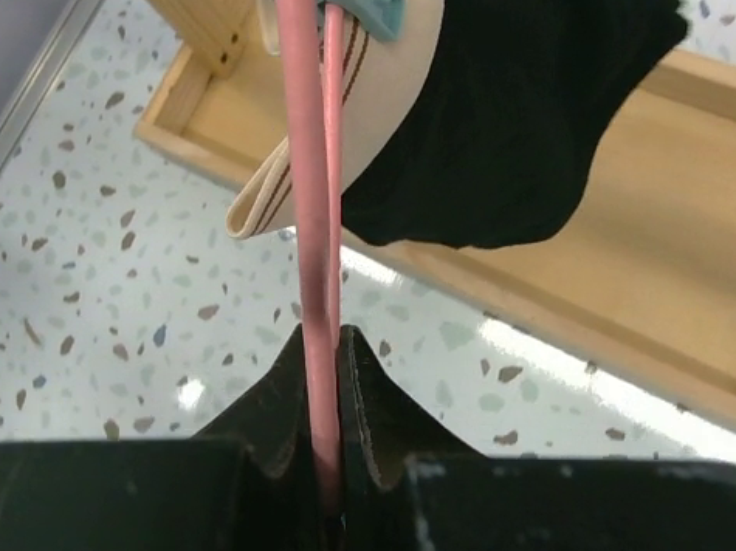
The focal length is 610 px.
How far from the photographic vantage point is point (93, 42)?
0.642 m

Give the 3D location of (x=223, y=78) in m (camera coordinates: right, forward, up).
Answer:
(-0.143, 0.593, 0.196)

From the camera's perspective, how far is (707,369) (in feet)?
1.537

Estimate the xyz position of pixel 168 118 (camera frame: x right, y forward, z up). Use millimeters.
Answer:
(-189, 564, 149)

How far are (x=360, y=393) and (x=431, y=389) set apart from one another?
16.71 inches

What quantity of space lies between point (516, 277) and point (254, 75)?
0.316 m

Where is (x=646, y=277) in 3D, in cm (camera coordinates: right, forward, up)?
(21.8, 48.7, -0.2)

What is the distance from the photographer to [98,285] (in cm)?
59.0

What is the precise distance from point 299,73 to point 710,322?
0.479 meters

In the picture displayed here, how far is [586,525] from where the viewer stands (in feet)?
0.103

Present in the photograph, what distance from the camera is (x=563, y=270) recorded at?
1.644ft

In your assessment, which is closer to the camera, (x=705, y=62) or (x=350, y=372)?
(x=350, y=372)

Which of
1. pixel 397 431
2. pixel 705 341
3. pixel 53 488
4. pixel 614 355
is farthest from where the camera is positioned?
pixel 705 341

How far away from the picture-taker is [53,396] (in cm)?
57.9

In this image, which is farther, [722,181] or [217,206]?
[217,206]

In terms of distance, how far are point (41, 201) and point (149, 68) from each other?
0.181 meters

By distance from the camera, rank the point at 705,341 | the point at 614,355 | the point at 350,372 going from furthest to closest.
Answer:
the point at 705,341
the point at 614,355
the point at 350,372

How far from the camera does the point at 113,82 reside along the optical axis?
2.058ft

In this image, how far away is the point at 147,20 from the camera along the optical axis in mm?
632

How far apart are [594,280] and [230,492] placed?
49.5 centimetres

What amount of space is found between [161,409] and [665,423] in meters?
0.424

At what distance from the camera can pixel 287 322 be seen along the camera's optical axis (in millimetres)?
545

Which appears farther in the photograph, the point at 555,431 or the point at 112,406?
the point at 112,406
